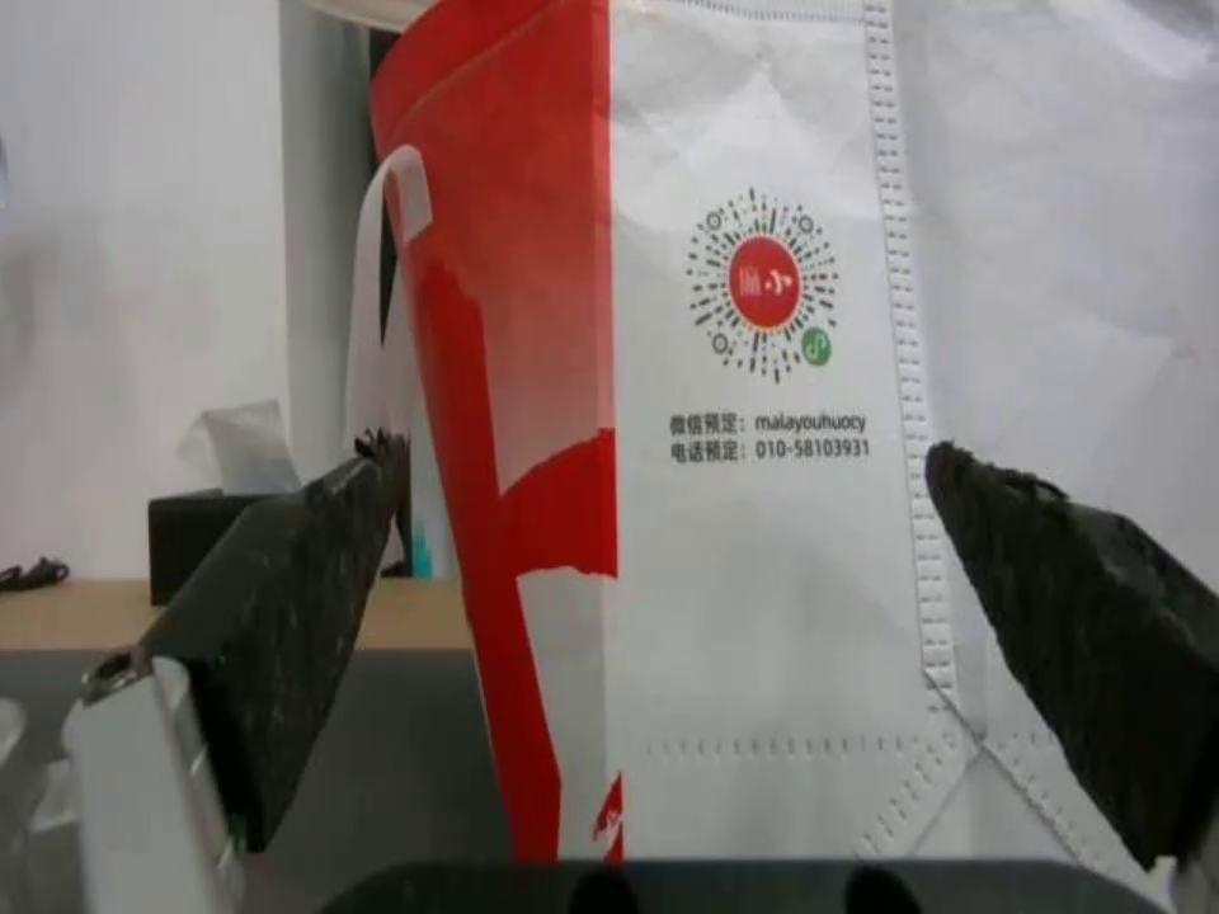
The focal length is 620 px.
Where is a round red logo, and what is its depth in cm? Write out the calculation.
Pixel: (763, 274)
Opposite edges: (729, 282), (799, 282)
Apparent span = 799 - 729 = 70 px
Real span ≈ 2.2 cm
Depth = focal length · real span / apparent span = 620 · 2.2 / 70 = 19.5 cm
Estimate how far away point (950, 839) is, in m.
0.180
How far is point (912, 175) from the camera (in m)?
0.198
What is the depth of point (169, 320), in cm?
84.7
